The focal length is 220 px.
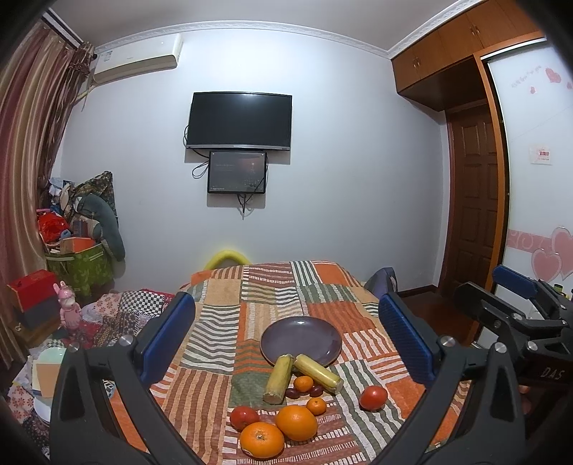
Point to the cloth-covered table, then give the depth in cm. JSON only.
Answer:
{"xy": [271, 286], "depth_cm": 79.0}

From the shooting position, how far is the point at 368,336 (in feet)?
1.643

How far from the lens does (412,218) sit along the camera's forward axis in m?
1.864

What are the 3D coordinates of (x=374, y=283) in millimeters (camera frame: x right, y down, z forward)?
(697, 424, 1639)

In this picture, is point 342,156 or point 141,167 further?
point 342,156

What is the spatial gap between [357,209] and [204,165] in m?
1.225

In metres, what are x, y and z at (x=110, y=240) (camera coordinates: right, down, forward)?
(-1.292, 0.067, 1.220)

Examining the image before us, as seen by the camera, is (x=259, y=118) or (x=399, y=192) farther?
(x=399, y=192)

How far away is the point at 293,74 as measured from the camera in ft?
4.735

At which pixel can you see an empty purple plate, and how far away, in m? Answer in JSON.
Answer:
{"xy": [301, 339], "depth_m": 0.502}

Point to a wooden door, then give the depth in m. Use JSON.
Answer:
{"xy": [472, 200], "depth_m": 1.558}

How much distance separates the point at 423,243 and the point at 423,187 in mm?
567

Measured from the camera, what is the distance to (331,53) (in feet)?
4.804

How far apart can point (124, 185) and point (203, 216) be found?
698 millimetres

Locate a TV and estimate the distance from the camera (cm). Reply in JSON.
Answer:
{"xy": [239, 119], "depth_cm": 135.9}

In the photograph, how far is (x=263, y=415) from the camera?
0.272m

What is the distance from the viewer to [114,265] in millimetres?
1361

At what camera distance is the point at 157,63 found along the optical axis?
113.3 centimetres

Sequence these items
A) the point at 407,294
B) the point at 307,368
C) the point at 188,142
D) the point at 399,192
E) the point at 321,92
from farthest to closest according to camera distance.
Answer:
the point at 407,294 → the point at 399,192 → the point at 321,92 → the point at 188,142 → the point at 307,368

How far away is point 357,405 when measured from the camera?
0.283m

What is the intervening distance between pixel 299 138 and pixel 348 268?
1110mm
